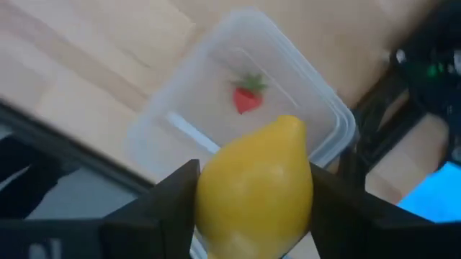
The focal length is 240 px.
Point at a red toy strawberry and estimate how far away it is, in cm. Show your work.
Position in the image: (250, 85)
Edge pixels: (233, 99), (265, 85)
Size in the image = √((265 − 233)² + (99 − 85)²) = 35 px
Physical size ≈ 4.0 cm
Depth = focal length × physical size ÷ size in the image = 240 × 4.0 ÷ 35 = 27.4 cm
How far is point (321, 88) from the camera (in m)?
0.28
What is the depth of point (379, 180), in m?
0.34
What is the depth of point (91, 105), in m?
0.26
